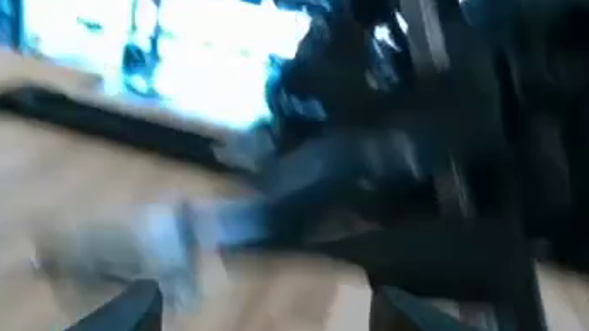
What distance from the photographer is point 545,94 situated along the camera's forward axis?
172mm

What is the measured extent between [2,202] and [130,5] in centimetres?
354.0

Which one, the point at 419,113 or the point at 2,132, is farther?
the point at 2,132

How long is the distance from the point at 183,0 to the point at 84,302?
3596 mm

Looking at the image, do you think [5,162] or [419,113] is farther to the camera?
[5,162]

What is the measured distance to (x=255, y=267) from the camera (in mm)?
434

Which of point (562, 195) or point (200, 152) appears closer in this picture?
point (562, 195)

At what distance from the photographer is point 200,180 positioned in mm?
575

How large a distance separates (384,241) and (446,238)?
17 millimetres

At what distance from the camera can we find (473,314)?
16.2 centimetres

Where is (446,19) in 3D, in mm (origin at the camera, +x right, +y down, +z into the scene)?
(45, -44, 181)

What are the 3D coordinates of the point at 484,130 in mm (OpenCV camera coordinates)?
(51, -9, 161)

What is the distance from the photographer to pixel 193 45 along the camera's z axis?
148.74 inches

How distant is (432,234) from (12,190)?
0.422 metres

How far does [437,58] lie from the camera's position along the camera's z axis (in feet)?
0.572

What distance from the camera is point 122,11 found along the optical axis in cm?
369.3

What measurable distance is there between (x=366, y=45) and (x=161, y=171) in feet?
1.362

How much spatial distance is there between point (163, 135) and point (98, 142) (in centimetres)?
7.5

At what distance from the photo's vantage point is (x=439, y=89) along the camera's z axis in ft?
0.555

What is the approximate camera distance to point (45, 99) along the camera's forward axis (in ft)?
2.188

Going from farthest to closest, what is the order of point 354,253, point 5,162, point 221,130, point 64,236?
point 221,130 → point 5,162 → point 64,236 → point 354,253

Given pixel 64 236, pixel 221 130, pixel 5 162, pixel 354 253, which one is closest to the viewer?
pixel 354 253

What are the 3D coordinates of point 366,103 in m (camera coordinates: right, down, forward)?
(0.023, -0.020, 0.191)
